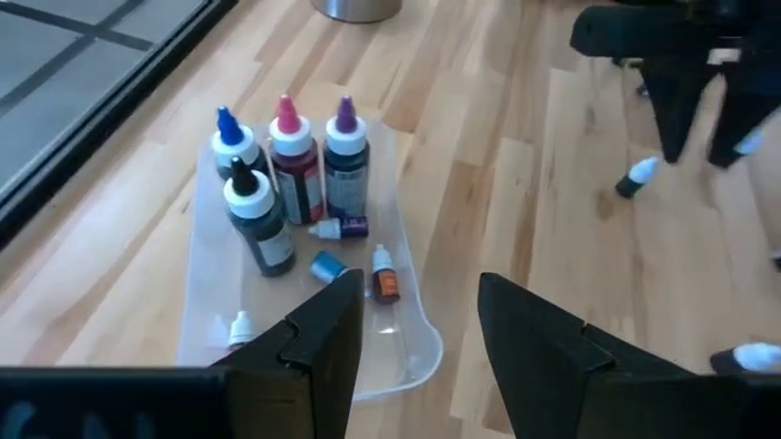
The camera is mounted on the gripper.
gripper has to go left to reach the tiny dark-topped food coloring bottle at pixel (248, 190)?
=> Yes
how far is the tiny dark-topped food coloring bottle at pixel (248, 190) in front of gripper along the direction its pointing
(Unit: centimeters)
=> Approx. 13.2 centimeters
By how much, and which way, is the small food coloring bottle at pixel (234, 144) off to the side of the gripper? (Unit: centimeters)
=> 11.3 centimeters to the left
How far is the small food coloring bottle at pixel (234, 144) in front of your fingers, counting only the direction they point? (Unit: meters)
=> Approx. 0.161 meters
